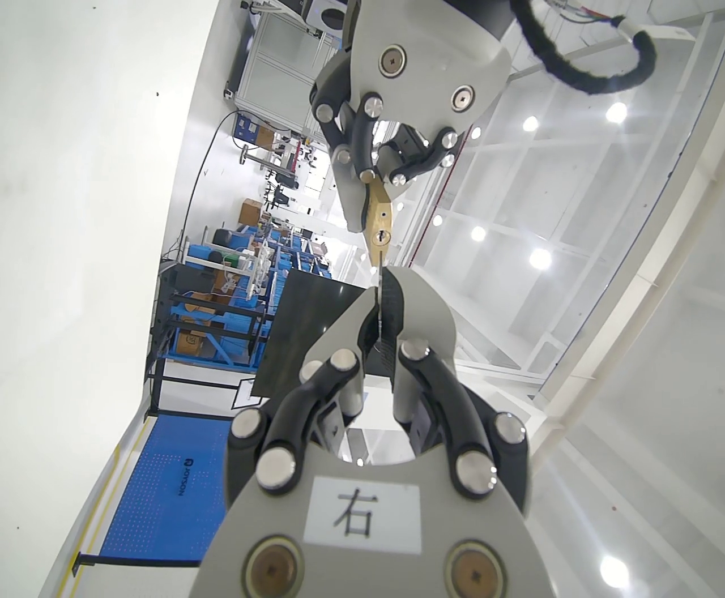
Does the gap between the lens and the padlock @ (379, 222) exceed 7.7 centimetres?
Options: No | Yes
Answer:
Yes
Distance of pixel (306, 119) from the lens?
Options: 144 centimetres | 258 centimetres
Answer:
258 centimetres
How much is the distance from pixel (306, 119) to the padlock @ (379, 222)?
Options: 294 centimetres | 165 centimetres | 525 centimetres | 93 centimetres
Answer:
294 centimetres
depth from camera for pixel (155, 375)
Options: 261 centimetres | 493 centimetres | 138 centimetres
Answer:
261 centimetres
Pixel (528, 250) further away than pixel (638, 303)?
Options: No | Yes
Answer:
Yes
